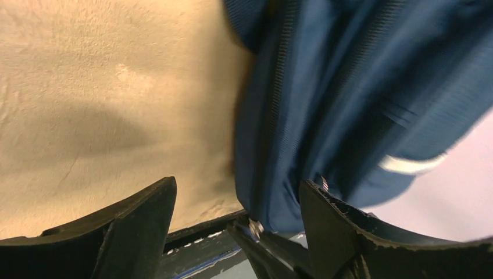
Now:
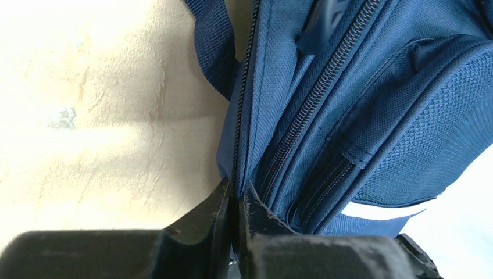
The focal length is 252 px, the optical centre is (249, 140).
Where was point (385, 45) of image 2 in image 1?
out of view
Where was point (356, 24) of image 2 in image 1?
out of view
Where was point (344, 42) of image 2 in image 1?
out of view
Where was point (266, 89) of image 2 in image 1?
moved
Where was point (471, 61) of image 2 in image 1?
out of view
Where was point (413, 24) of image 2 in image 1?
out of view
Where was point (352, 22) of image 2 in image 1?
out of view
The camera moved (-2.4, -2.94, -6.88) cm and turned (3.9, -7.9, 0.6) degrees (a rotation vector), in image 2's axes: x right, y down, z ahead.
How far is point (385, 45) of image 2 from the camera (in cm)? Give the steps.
Match in image 1: out of view, so can't triangulate
Depth by eye ≈ 13.6 cm
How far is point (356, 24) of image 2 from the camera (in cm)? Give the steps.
Match in image 1: out of view, so can't triangulate
Depth by eye ≈ 12.1 cm
